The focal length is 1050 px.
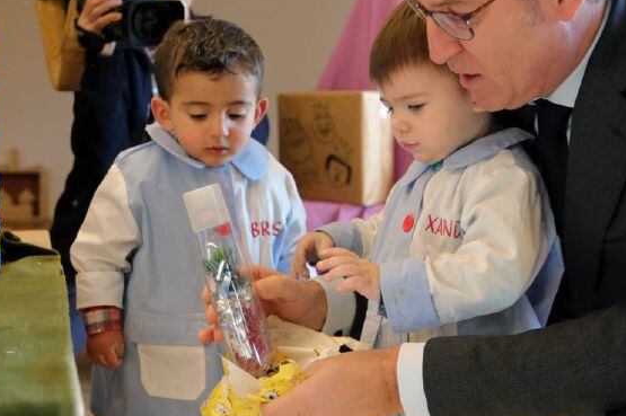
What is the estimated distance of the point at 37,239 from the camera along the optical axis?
5.69ft

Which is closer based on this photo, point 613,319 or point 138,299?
point 613,319

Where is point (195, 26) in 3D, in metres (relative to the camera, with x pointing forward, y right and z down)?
(1.49, -0.17, -0.26)

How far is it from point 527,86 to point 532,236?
0.16m

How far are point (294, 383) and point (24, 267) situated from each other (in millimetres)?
432

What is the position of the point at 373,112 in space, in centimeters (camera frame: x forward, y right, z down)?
(227, 13, -21)

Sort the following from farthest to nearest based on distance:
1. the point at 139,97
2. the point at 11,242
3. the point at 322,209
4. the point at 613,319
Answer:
the point at 322,209, the point at 139,97, the point at 11,242, the point at 613,319

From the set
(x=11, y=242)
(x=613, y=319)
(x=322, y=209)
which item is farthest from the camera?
(x=322, y=209)

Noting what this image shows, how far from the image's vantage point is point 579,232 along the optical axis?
107 centimetres

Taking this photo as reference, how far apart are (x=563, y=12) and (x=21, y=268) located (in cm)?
68

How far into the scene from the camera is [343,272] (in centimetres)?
107

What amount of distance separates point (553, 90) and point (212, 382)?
629 mm

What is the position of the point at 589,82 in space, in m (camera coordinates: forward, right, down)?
(1.05, 0.27, -0.12)

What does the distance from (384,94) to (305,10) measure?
3.15m

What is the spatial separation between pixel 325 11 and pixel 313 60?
0.20 meters

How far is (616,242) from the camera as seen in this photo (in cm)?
105

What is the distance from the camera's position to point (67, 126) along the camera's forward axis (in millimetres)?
4264

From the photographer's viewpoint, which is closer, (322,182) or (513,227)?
(513,227)

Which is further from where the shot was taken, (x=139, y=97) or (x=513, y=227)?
(x=139, y=97)

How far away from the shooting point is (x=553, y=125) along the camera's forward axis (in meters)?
1.16

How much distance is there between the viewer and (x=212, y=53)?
1.45m

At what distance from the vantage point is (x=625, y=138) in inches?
40.2

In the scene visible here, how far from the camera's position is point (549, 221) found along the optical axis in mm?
1141
